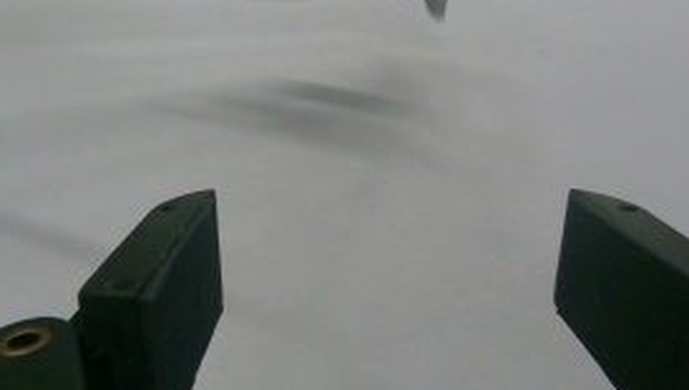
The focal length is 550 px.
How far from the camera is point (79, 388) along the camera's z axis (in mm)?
57

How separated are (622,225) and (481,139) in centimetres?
13.4

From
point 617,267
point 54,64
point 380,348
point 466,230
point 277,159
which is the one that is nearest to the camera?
point 617,267

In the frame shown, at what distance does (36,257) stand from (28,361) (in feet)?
0.56

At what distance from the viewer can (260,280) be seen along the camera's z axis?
0.19m

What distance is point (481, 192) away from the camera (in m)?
0.20

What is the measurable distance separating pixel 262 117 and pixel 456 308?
115mm

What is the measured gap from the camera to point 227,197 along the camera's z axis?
0.701ft

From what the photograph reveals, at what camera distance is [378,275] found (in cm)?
18.9

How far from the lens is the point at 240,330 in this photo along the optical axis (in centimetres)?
18.3

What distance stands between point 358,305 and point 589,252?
0.334 feet

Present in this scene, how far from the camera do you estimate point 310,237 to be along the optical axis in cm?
20.0

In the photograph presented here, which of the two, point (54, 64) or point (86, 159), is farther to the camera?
point (54, 64)

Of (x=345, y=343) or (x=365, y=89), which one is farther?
(x=365, y=89)

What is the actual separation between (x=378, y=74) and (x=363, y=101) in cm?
1.8

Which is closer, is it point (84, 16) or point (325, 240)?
point (325, 240)

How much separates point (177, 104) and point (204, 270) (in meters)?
0.17

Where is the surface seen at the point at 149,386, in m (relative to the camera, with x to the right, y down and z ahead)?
(-0.024, 0.024, 0.067)

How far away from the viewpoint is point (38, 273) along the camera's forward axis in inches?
8.05

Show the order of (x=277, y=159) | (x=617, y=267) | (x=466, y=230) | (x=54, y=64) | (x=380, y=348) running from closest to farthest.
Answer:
(x=617, y=267) → (x=380, y=348) → (x=466, y=230) → (x=277, y=159) → (x=54, y=64)

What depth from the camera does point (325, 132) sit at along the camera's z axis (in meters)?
0.23

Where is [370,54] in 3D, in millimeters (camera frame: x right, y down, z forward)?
(12, -64, 250)

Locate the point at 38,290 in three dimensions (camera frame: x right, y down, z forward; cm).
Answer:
(-11.3, 3.5, 20.0)
